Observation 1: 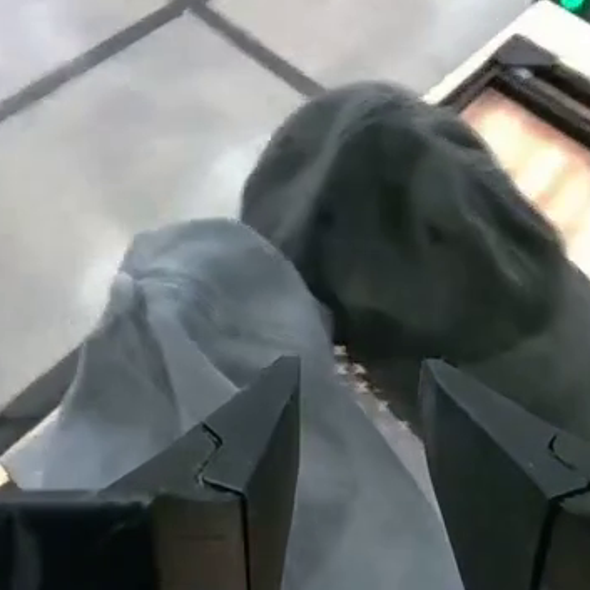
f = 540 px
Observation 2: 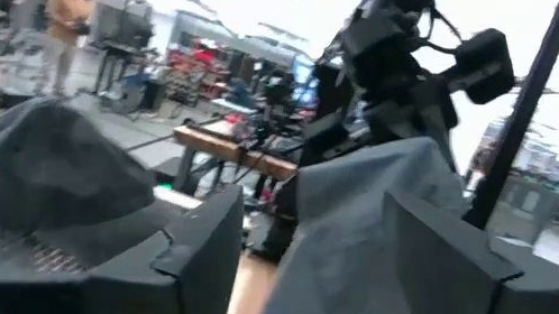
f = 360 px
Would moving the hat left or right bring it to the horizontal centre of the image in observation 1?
left

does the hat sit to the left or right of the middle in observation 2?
left

